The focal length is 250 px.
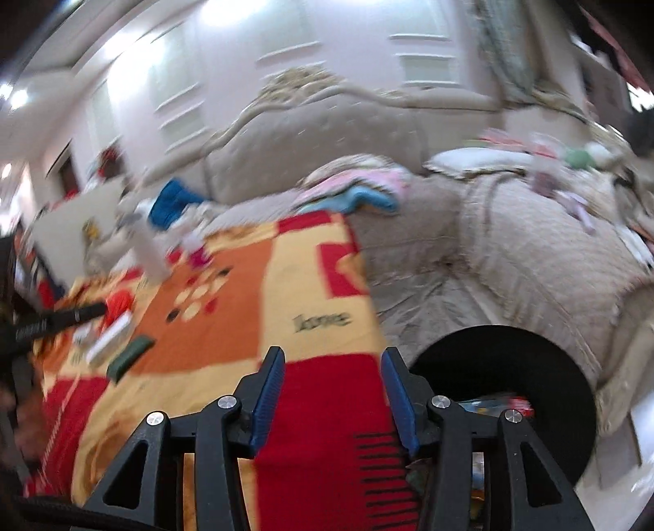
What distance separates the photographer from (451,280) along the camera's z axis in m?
1.073

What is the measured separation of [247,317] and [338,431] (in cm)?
17.9

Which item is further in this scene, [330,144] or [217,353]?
[330,144]

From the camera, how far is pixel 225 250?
20.42 inches

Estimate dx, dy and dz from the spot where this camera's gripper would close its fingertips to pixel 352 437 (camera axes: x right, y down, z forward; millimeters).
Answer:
(15, 66, 25)

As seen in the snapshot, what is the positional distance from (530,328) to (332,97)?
1665mm

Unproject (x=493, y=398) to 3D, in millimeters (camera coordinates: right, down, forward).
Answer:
(197, 129, 234)

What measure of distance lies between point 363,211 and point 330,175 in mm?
263

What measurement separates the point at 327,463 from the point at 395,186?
1.015 m

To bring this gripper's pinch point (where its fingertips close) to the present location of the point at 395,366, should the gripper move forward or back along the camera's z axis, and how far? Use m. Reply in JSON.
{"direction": "back", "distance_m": 0.027}

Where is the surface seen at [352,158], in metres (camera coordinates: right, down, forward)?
(0.115, -0.650, 1.123)

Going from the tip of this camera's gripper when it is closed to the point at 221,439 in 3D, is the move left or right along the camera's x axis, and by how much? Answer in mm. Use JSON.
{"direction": "left", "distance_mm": 32}

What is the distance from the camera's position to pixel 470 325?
0.837 metres

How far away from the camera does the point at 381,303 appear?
1.063 meters

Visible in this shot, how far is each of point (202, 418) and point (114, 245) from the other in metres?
2.115

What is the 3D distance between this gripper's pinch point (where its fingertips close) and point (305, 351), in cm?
10.7

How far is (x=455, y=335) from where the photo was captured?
0.230 m

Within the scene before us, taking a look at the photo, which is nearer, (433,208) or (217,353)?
(217,353)

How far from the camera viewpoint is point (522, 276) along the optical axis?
25.01 inches

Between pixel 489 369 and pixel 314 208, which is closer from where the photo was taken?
pixel 489 369

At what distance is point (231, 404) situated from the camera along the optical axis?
0.075 m

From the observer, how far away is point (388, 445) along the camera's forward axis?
148 mm

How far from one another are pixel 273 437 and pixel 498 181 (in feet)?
4.025

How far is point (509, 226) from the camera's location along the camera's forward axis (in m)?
0.694

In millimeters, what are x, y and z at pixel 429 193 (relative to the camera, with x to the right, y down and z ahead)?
(456, -438, 1017)

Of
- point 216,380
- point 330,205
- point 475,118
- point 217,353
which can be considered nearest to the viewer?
point 216,380

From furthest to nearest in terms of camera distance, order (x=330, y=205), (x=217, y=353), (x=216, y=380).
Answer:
(x=330, y=205) > (x=217, y=353) > (x=216, y=380)
